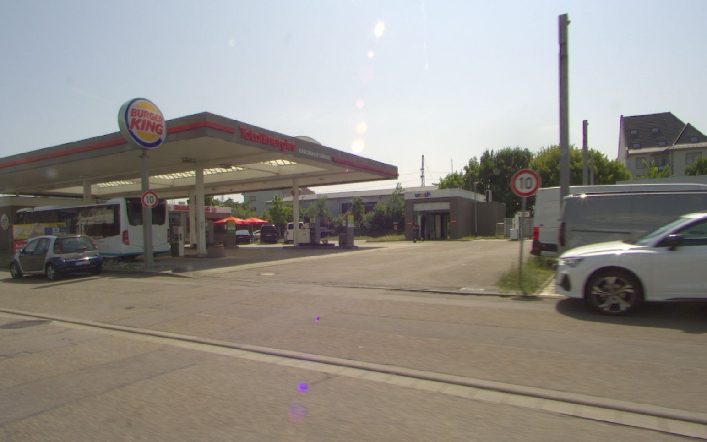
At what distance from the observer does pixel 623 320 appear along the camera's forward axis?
709 centimetres

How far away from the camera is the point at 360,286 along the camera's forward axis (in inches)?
435

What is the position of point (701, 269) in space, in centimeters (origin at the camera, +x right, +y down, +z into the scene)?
(504, 68, 680)

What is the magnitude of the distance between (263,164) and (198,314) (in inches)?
847

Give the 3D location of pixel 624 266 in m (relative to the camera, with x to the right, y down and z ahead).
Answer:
(4.21, 0.69, 7.25)

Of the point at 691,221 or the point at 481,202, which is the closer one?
the point at 691,221

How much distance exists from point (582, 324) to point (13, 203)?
42.5 meters

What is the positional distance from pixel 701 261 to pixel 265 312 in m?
6.93

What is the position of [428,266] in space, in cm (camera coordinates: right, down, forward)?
(265, 157, 1617)

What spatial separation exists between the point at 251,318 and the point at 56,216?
21.9 meters

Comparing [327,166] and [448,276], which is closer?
[448,276]

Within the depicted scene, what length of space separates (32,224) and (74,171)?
567 centimetres

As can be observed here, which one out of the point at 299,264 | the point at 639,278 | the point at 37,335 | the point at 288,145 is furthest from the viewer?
the point at 288,145

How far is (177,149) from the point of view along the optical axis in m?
20.7

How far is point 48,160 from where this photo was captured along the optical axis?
22969 mm

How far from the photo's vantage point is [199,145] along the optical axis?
2006cm

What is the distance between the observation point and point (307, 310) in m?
8.37

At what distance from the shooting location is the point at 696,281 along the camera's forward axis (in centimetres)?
685

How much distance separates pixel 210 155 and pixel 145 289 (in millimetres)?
12220

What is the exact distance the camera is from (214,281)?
1259cm

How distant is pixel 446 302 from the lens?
8.74 metres

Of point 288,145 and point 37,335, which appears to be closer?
point 37,335

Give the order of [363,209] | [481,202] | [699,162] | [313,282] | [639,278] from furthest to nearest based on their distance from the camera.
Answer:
[699,162] > [363,209] > [481,202] > [313,282] > [639,278]
